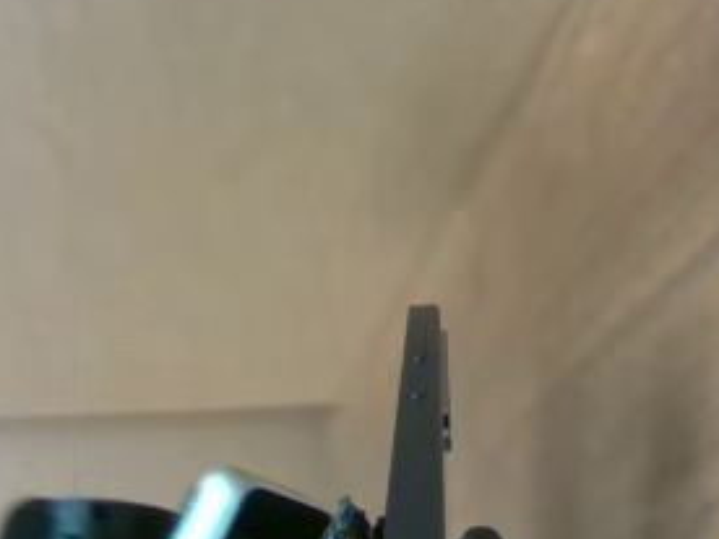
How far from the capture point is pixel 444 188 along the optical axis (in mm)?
581

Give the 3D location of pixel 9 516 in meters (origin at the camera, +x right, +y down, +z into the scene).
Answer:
(-0.134, 0.096, 0.341)

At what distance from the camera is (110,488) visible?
916mm

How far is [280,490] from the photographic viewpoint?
0.919 ft

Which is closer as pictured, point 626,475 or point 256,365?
point 626,475

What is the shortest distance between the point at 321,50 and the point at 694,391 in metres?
0.26

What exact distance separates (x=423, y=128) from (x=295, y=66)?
0.10 meters

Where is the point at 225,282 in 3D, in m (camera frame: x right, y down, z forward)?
(-0.101, 0.010, 0.666)

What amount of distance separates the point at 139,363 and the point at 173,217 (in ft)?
0.81

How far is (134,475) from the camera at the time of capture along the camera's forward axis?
3.041 ft

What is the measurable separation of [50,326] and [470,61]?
0.42m

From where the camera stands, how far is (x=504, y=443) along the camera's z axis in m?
0.53

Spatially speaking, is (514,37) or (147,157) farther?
(147,157)

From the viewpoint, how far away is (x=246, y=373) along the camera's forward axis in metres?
0.83

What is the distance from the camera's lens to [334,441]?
0.95m

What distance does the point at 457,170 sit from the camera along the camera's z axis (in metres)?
0.56

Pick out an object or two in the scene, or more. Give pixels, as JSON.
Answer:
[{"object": "phone", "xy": [420, 449]}]

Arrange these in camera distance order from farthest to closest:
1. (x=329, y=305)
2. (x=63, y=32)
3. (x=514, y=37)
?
(x=329, y=305) > (x=514, y=37) > (x=63, y=32)
